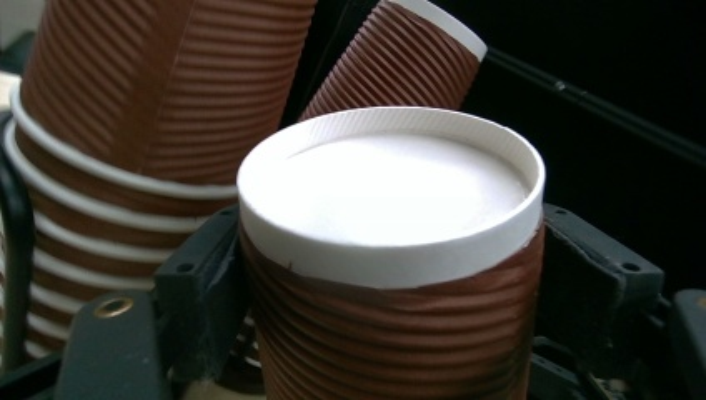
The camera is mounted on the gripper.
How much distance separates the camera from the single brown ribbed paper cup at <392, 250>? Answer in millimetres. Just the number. 56
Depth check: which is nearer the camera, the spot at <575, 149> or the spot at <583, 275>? spot at <583, 275>
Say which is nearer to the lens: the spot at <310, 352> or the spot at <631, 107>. spot at <310, 352>
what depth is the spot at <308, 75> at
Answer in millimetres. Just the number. 1473
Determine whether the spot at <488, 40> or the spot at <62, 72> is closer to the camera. spot at <62, 72>
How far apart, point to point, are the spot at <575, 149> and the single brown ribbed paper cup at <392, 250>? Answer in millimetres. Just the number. 1228
